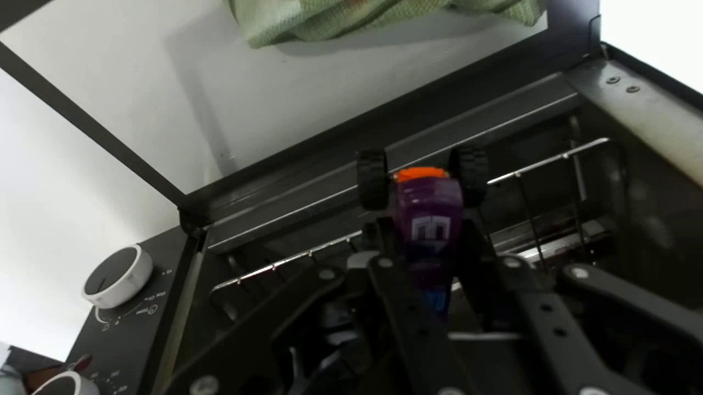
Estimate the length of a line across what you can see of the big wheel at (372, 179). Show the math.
True size: about 1.4 cm
Opposite edges: (356, 181), (390, 178)
Size in the image = sqrt((390 - 356)^2 + (181 - 178)^2) = 34 px
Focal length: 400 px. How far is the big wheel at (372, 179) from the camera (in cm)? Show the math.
Distance from the camera = focal length * true size / size in the image = 400 * 1.4 / 34 = 16.5 cm
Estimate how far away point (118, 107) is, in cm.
23.8
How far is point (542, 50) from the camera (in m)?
0.228
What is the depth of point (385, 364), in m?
0.088
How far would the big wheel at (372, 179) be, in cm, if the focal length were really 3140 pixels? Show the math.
Distance from the camera = focal length * true size / size in the image = 3140 * 1.4 / 34 = 129.3 cm
